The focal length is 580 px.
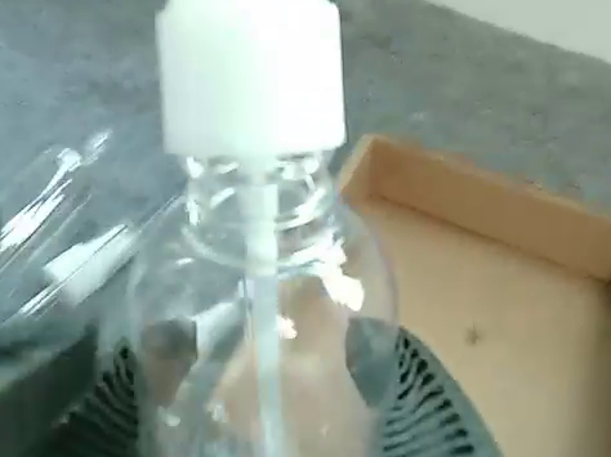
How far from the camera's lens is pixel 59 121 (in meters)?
0.332

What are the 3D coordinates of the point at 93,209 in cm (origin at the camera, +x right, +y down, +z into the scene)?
(-10.9, -1.0, 29.7)

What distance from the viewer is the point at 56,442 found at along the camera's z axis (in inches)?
3.18

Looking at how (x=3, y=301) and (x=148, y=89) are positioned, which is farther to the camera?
(x=148, y=89)

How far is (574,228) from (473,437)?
0.696ft

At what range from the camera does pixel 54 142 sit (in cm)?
32.3

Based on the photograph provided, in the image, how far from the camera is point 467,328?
267 millimetres

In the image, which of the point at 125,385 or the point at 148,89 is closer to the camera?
the point at 125,385

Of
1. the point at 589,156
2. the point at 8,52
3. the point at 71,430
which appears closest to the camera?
the point at 71,430

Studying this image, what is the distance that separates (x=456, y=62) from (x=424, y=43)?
2.7 centimetres

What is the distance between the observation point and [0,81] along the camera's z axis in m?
0.349

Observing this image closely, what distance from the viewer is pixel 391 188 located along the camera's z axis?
0.299m

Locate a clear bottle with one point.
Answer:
(254, 332)

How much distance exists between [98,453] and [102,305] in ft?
0.639

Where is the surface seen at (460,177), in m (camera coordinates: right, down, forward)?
(0.075, -0.025, 0.281)

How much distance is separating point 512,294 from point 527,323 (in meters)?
0.016

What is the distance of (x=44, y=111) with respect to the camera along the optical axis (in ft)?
1.105

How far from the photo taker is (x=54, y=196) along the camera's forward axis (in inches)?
11.85
